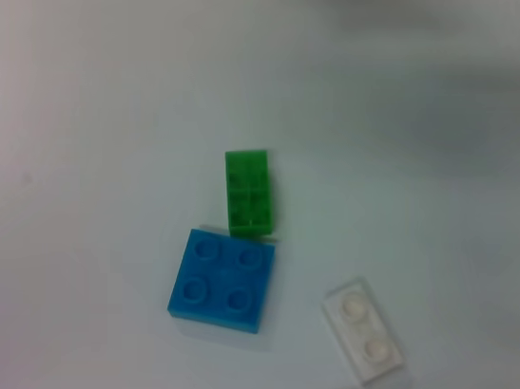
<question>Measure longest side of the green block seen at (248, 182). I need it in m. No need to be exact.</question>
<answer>0.03 m.</answer>
